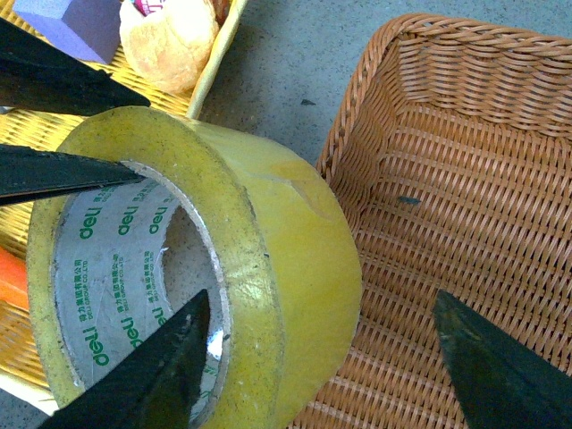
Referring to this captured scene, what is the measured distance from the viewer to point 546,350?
0.233 metres

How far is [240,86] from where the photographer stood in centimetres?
33.7

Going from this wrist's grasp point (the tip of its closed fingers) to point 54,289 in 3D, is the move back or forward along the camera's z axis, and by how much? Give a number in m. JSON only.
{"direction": "forward", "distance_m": 0.023}

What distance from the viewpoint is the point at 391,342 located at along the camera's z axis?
25.3cm

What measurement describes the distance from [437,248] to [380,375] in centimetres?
9.9

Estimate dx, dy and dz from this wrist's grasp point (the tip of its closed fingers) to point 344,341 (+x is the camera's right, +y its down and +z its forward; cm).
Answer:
(1.0, 1.5, 0.6)

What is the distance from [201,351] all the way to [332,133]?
0.595ft

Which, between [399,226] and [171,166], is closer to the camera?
[171,166]

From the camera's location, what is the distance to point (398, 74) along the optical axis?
0.268 meters

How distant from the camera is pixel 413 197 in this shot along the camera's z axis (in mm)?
271

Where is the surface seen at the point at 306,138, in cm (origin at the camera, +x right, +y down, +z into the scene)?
(1.7, -7.0, 31.1)

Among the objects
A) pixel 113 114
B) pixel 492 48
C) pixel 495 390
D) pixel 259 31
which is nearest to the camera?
pixel 495 390

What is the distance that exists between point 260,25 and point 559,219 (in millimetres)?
309

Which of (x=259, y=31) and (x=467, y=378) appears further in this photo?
(x=259, y=31)

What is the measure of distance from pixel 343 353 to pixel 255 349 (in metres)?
0.040

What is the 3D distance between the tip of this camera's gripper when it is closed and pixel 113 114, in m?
0.078

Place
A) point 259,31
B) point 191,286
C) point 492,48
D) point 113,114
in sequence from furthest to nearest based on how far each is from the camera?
point 259,31
point 191,286
point 492,48
point 113,114

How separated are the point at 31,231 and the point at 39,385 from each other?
17.4cm

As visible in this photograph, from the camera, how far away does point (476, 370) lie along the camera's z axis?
0.080m

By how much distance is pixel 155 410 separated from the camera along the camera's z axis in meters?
0.066

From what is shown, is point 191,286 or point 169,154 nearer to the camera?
point 169,154

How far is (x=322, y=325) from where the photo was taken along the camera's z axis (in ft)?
0.303

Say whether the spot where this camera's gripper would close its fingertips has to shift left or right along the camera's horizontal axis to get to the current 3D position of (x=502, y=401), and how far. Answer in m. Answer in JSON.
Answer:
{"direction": "right", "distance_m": 0.037}

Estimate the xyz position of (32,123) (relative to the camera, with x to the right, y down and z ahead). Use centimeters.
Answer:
(-25.9, -9.7, 35.9)

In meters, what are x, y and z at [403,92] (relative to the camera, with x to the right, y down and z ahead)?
(0.092, -0.100, 0.280)

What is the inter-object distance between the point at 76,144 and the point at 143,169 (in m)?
0.032

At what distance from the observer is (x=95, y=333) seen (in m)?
0.130
